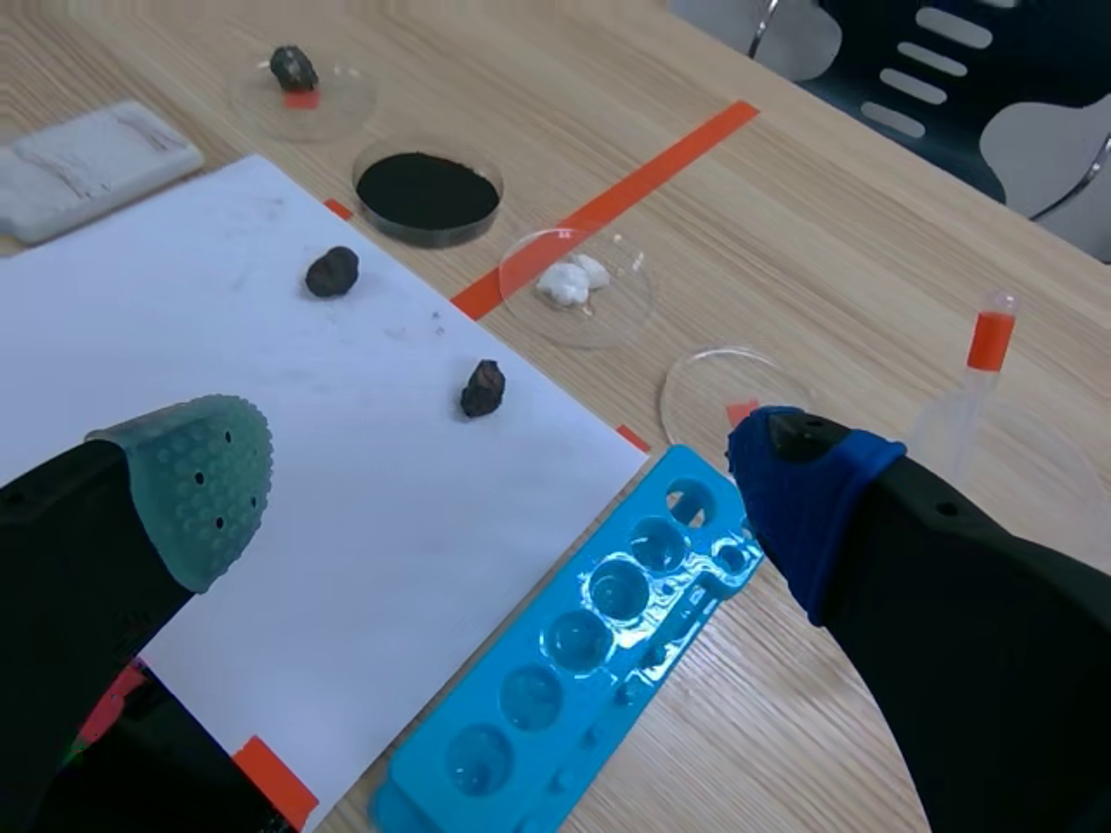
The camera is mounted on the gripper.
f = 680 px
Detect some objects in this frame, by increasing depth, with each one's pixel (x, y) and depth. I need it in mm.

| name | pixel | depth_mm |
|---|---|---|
| blue test tube rack | [518, 741] | 191 |
| plastic tube with orange cap | [995, 325] | 249 |
| white paper sheet | [427, 476] | 313 |
| black rock | [485, 389] | 323 |
| black rock | [335, 271] | 347 |
| clear petri dish | [703, 394] | 369 |
| white stone | [566, 283] | 377 |
| clear petri dish | [1021, 471] | 384 |
| clear petri dish | [611, 316] | 387 |
| white stone | [598, 275] | 392 |
| petri dish with black powder | [422, 191] | 411 |
| black rock | [294, 72] | 431 |
| clear petri dish | [344, 99] | 447 |
| black chair | [929, 77] | 1061 |

